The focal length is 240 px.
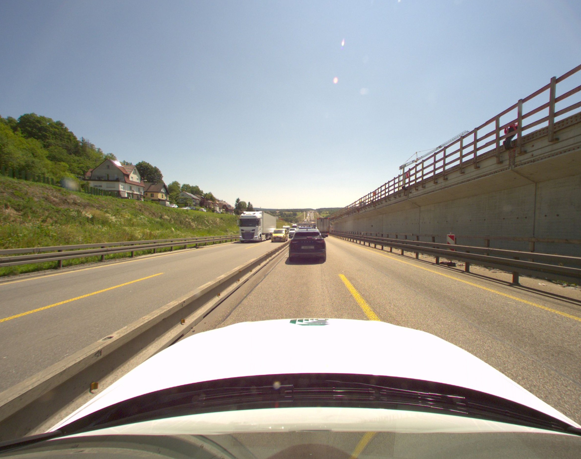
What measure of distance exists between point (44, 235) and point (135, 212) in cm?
1763

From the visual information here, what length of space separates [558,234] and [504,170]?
3.07 meters

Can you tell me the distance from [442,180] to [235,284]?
14040 millimetres

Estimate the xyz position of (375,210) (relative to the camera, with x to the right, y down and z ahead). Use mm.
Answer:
(10940, -2330, 29678)

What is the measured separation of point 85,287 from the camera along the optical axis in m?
6.79

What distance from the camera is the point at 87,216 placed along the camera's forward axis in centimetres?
2115

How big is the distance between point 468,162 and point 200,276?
1369 cm

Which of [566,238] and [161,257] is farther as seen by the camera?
[161,257]

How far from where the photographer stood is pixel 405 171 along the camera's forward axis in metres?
19.5

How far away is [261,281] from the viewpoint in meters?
7.23

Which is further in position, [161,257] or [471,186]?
[161,257]

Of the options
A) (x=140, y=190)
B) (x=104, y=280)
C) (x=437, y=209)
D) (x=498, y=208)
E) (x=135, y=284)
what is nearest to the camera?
(x=135, y=284)

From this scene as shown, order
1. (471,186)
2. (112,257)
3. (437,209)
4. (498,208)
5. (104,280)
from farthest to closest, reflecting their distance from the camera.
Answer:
(437,209)
(112,257)
(471,186)
(498,208)
(104,280)

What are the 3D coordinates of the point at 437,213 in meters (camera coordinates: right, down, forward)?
(10.66, -1.11, 16.53)

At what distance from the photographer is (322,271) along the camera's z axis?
343 inches

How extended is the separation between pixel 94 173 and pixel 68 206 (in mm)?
62159

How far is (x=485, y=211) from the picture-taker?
39.2 ft

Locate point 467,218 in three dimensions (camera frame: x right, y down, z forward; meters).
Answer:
(10.37, -0.63, 13.22)

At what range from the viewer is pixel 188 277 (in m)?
8.16

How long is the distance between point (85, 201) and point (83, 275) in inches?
847

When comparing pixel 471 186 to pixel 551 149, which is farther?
pixel 471 186

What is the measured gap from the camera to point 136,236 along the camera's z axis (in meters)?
19.4

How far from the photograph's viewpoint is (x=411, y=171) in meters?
18.7
